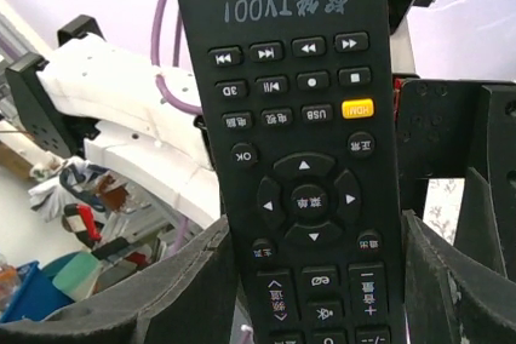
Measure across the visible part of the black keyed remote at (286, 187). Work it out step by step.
Physical size ~ 4.6 cm
Endpoints: (221, 192), (397, 179)
Size in the image = sqrt((397 - 221)**2 + (192 - 179)**2) = 176 px
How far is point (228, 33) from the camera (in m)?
0.111
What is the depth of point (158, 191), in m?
0.496
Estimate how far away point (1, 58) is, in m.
0.794
